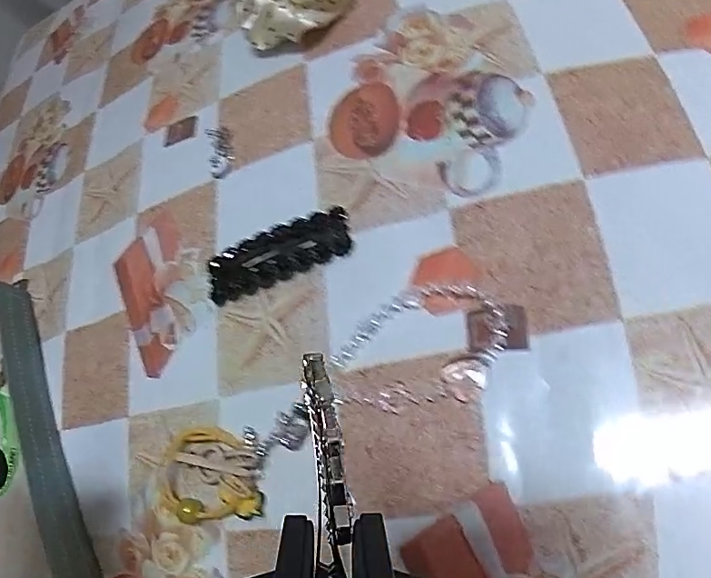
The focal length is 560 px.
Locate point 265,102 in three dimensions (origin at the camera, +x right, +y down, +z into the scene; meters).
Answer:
(-0.053, -0.117, 0.331)

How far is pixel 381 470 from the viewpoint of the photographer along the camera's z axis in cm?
22.6

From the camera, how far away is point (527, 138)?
0.831ft

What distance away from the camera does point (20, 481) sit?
306mm

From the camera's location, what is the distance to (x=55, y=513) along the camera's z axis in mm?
267

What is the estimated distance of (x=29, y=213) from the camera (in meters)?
0.408

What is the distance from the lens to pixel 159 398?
0.286 meters

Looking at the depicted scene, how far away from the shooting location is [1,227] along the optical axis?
421 millimetres

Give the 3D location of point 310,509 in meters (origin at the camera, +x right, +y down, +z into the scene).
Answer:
(-0.020, 0.096, 0.232)

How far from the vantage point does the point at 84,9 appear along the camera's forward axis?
0.519 m

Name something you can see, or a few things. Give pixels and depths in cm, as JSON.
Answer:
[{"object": "thin metal clip", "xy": [325, 418], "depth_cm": 13.5}]

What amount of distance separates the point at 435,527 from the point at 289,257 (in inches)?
5.70

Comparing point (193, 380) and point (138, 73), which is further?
point (138, 73)

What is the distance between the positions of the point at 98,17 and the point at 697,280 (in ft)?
1.873

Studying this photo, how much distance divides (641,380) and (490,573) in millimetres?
97

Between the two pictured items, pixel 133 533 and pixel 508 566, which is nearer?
pixel 508 566

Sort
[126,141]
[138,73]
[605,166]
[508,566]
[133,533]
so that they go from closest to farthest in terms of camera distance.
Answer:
[508,566] < [605,166] < [133,533] < [126,141] < [138,73]

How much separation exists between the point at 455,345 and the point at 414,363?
0.063 feet
